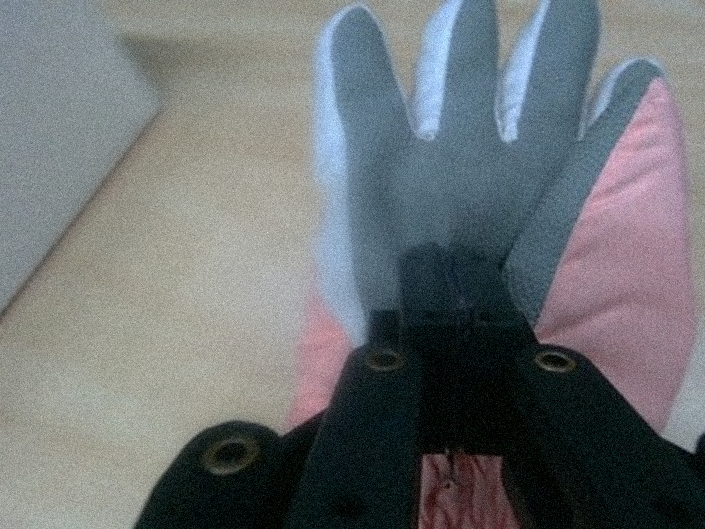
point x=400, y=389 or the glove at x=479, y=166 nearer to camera point x=400, y=389
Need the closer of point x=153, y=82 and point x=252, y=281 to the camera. point x=252, y=281
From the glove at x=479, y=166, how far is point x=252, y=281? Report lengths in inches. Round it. 6in
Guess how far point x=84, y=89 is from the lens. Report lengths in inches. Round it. 12in
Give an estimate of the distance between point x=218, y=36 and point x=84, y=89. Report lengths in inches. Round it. 5in
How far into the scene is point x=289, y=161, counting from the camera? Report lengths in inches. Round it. 12in
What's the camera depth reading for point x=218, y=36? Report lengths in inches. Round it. 16in
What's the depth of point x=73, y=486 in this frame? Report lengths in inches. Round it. 9in
